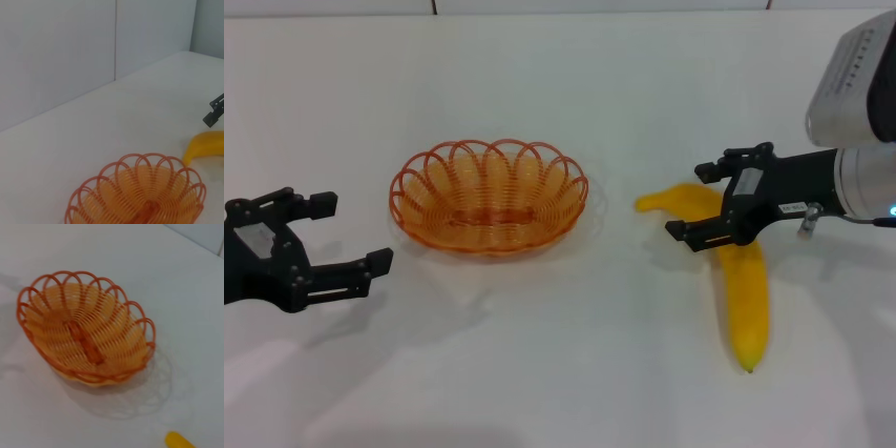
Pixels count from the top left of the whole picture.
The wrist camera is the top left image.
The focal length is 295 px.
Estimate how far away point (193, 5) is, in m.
0.903
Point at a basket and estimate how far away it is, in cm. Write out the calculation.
Position in the image: (138, 194)
Edge pixels: (78, 188), (205, 188)
Size in pixels = 205 - 78 = 127 px
Real size ≈ 14.6 cm
Distance from the camera = focal length * real size / size in pixels = 295 * 14.6 / 127 = 33.9 cm
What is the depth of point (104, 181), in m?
0.360
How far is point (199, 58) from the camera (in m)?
0.898
